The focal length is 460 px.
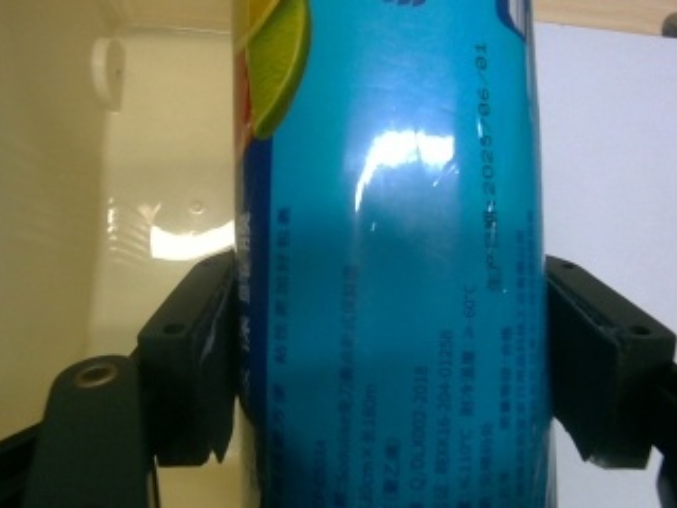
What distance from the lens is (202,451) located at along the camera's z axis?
7.3 cm

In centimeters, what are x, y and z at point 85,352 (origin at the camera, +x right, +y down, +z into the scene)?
(-17.7, 6.9, 31.9)

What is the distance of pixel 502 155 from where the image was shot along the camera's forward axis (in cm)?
7.4

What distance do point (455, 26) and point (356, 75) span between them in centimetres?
1.9

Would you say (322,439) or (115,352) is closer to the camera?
(322,439)

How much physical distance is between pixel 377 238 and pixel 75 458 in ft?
0.16

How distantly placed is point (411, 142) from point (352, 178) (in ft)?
0.04

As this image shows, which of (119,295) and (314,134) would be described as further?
(119,295)

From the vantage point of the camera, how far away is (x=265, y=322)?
2.86 inches

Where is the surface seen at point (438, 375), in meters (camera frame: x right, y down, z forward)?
(0.015, 0.019, 0.070)

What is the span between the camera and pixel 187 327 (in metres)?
0.07

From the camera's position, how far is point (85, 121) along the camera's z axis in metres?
0.31

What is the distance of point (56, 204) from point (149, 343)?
0.830ft

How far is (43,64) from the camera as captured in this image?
0.26 meters

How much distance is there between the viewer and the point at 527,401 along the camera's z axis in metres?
0.07

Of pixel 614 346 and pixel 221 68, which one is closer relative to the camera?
pixel 614 346

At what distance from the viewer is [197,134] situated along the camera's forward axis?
0.35 m

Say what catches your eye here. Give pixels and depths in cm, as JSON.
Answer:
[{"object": "blue can", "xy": [392, 255], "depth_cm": 7.0}]
